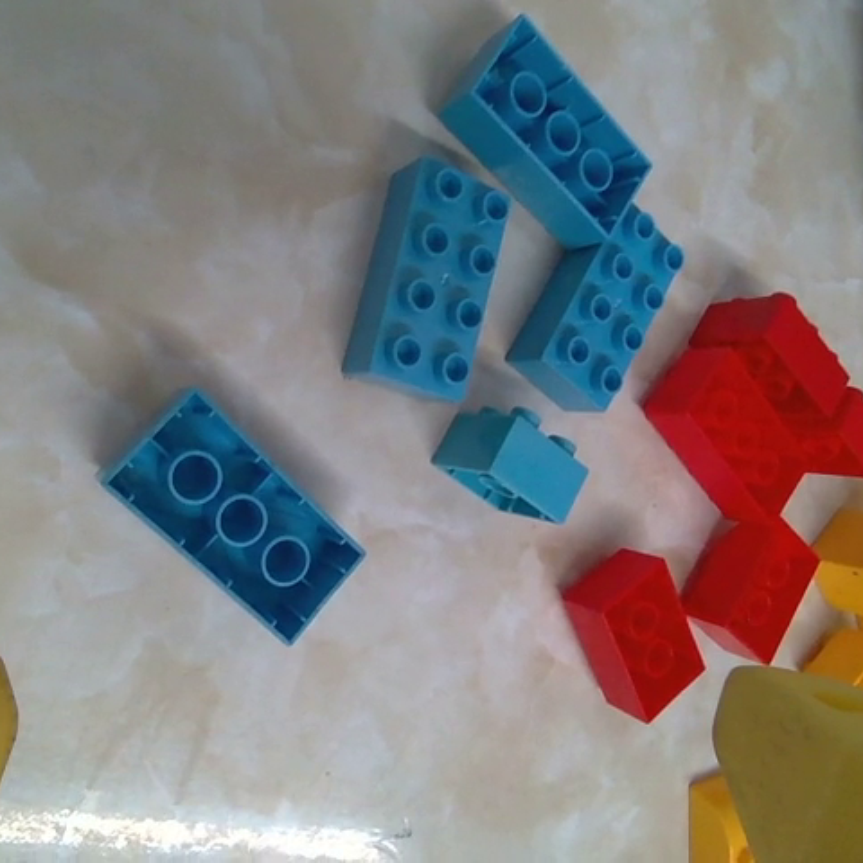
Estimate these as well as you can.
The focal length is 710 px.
Sweeping a ruler's edge bottom-to-top across the picture, which object does it meet first, the light blue brick at (525, 471) or the red lego at (626, 612)?
=> The red lego
If the image were displayed upside down on a monitor, which of the red lego at (626, 612) or the light blue brick at (525, 471) would a viewer see further up the screen?
=> The red lego
